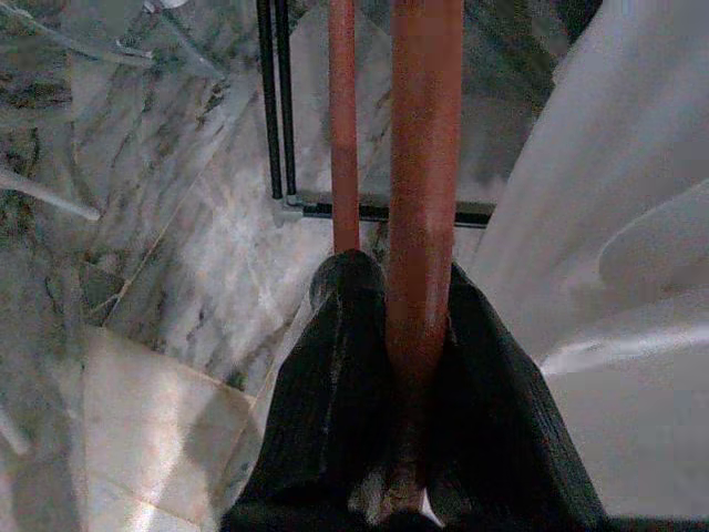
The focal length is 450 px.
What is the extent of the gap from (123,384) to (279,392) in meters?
0.782

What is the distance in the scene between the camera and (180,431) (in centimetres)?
70.5

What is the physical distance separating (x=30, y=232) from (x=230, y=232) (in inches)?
14.12

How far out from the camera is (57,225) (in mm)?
802

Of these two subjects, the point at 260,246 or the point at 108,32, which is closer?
the point at 260,246

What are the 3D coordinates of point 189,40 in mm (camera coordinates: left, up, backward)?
(303, 404, -807)

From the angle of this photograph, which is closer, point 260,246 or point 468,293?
point 468,293

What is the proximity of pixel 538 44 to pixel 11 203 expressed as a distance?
3.637 ft

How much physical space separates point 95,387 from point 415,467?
802 millimetres

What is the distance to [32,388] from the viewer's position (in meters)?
0.715

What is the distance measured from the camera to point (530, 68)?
3.123ft

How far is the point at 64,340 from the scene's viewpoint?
2.428ft

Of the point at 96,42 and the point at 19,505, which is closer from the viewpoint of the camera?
the point at 19,505

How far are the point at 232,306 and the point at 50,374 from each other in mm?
308

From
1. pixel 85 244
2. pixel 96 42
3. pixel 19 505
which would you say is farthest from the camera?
pixel 96 42

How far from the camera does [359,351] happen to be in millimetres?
62

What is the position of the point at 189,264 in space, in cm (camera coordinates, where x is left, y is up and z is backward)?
(29.5, -0.4, -79.0)

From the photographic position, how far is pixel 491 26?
986mm

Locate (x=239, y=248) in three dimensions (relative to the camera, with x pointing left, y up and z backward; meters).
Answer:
(0.209, 0.024, -0.802)

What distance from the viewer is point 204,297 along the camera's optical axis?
772 millimetres

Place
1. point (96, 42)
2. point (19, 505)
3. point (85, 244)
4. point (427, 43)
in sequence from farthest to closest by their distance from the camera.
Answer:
point (96, 42), point (85, 244), point (19, 505), point (427, 43)

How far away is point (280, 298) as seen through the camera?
77.7 cm

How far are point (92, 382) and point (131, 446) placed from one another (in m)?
0.122
